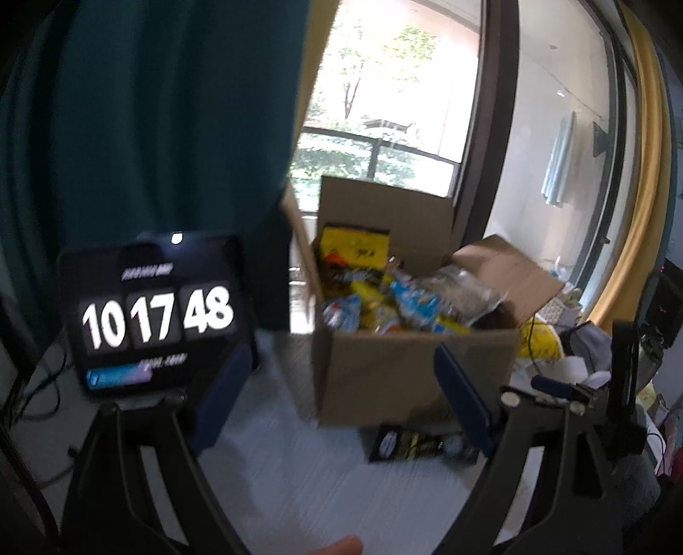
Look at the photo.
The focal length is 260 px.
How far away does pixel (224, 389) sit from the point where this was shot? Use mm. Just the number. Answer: 83
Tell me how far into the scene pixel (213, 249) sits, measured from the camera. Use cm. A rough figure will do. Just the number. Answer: 28
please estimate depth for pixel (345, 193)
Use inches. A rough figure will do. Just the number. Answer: 17
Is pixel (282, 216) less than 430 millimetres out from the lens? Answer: yes
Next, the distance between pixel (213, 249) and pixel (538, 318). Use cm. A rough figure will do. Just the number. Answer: 63
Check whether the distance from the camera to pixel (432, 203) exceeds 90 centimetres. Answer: no
